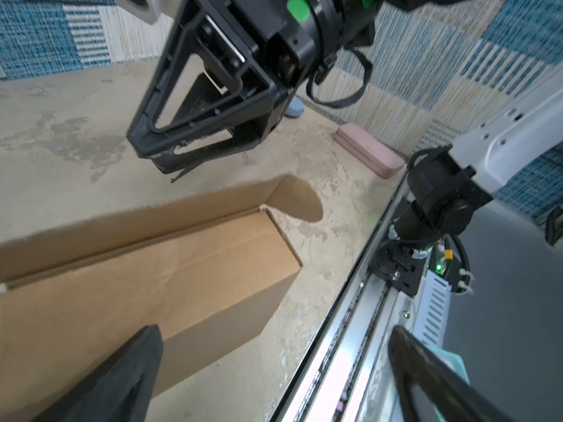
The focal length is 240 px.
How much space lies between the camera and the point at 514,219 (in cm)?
54.1

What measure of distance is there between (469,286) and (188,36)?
1.576 ft

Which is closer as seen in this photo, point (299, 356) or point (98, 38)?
point (299, 356)

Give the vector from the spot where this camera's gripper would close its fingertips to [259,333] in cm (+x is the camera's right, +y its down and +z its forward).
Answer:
(-2.0, 7.5, 16.3)

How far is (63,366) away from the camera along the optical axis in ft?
0.317

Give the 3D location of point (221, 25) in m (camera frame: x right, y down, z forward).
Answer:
(-0.031, -0.090, 0.118)

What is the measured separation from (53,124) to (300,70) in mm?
489

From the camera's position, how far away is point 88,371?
9.9 centimetres

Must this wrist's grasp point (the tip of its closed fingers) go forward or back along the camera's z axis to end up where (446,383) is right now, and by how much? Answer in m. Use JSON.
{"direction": "back", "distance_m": 0.028}

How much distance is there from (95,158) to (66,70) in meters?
0.351

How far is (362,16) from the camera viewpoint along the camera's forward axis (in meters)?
0.170

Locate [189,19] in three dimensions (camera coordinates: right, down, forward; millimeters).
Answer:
(-49, -95, 120)

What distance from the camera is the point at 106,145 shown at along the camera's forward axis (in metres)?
0.389

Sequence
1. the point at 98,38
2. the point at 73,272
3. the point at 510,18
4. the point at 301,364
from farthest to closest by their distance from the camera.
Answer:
the point at 98,38, the point at 510,18, the point at 301,364, the point at 73,272

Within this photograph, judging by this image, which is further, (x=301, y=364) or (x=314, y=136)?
(x=314, y=136)

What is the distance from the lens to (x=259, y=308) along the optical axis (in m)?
0.173

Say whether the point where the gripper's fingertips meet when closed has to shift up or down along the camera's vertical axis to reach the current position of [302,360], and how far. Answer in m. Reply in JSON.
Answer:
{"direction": "down", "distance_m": 0.105}

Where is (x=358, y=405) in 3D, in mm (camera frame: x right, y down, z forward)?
(78, 186, 252)

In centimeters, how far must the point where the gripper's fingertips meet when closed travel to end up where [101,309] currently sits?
8.3

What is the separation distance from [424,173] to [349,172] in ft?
0.648

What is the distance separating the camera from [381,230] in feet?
1.390

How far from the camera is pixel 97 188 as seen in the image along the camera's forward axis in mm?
332

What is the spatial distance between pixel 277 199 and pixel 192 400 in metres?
0.194

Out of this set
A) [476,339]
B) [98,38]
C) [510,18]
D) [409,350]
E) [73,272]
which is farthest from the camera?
[98,38]

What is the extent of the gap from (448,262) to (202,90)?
441mm

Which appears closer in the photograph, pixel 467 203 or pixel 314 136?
pixel 467 203

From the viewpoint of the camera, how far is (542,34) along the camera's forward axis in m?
0.423
